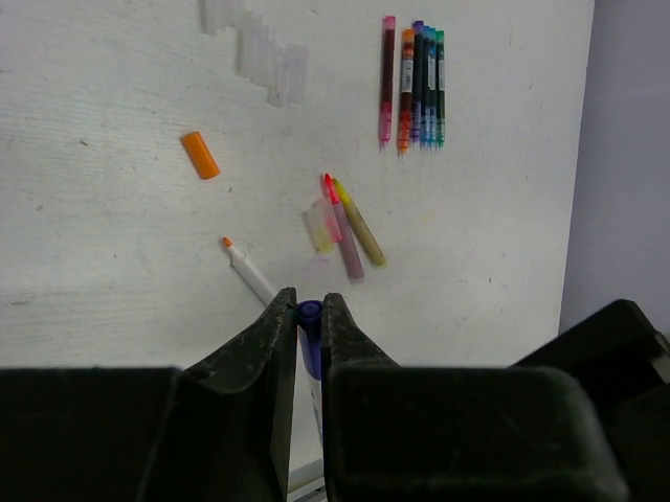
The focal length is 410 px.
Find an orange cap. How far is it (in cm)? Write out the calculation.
Pixel: (196, 149)
Edge pixels: (189, 134), (211, 177)
Apparent size = sqrt((211 - 189)^2 + (177 - 134)^2) = 48 px
Real size: about 3.0 cm
Distance from the camera = focal length * real size / apparent size = 410 * 3.0 / 48 = 25.6 cm
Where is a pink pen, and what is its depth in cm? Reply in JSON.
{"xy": [389, 21], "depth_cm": 37.0}
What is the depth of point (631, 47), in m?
0.686
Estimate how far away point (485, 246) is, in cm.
54.2
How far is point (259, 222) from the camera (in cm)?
31.3
